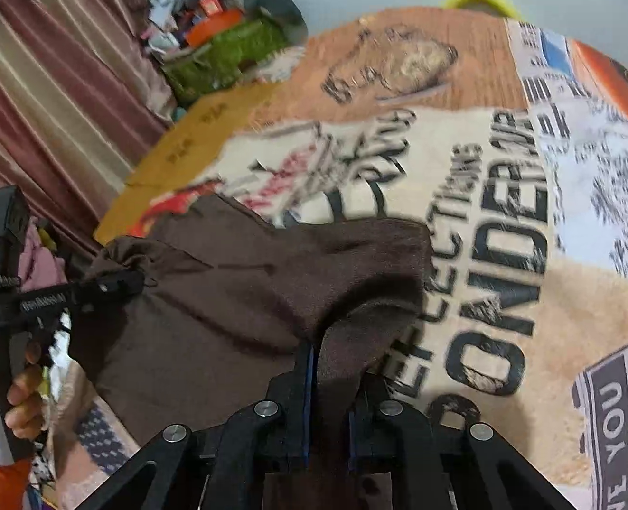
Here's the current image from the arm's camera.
Q1. Compute the depth of the surface at [272, 244] in camera coordinates. Give it in metres. No need to be exact.
A1. 0.16

Q2. What's the distance to the surface at [343, 43] from the camera position, in metres? No need to be exact.
A2. 0.45

Q3. whether the surface at [134, 178] is farther from the viewer than the surface at [84, 200]
Answer yes or no.
A3. No

Q4. Not the pixel distance, the real one: how far is the surface at [366, 156] from the surface at [343, 43], in metres? No need to be exact.
A4. 0.37

